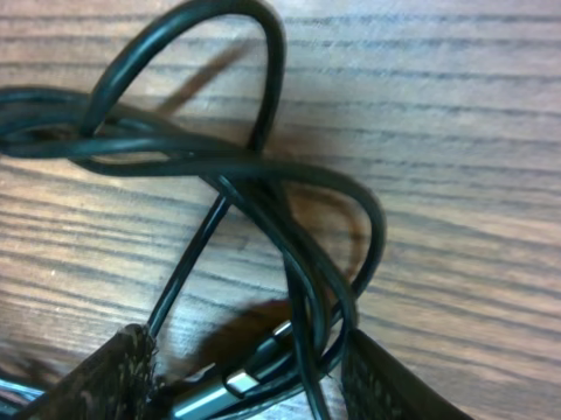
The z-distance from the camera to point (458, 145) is 11.4 centimeters.
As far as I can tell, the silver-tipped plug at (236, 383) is 12.1 centimeters from the camera.
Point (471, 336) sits 12.7 centimeters from the camera.
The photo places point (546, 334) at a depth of 12.5 centimeters.
